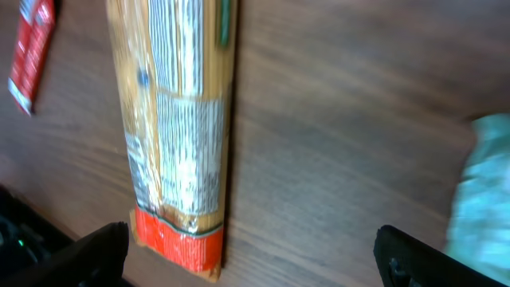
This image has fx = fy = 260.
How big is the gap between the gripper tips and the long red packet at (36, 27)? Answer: around 25.1 centimetres
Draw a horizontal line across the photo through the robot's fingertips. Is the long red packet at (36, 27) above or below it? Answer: above
